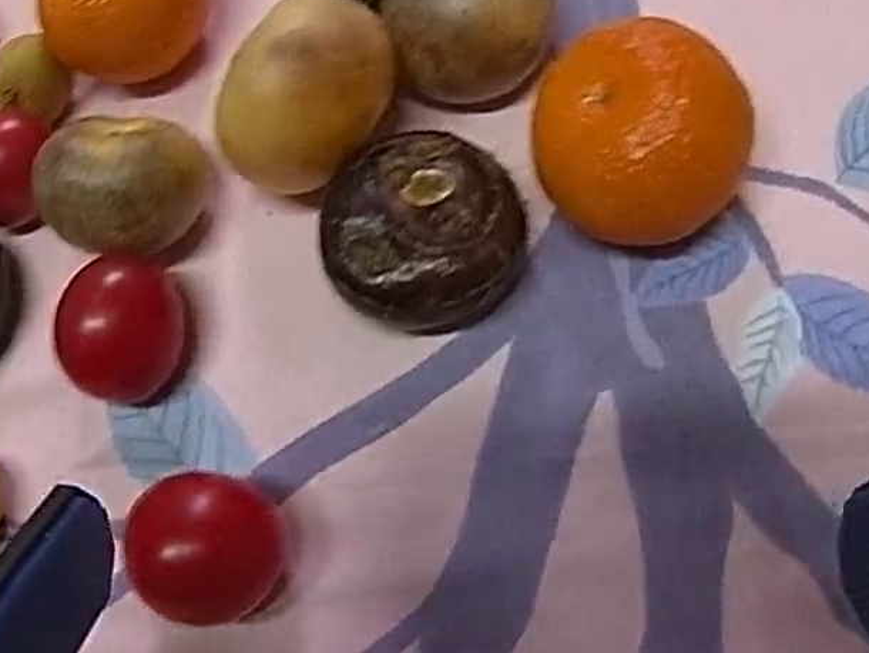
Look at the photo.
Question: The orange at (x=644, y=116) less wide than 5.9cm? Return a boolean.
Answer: True

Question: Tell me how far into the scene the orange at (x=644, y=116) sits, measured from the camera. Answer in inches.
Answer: ~6.3in.

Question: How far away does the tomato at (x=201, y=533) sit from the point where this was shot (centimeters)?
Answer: ~14.9cm.

